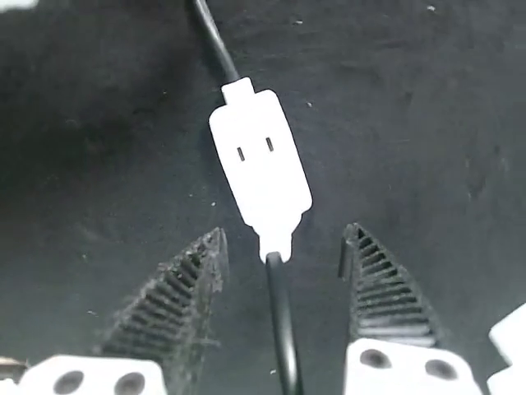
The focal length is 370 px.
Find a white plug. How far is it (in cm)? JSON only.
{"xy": [251, 131], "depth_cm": 14.3}
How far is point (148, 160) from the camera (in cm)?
15.9
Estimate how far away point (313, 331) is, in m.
0.198
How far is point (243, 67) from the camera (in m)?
0.154
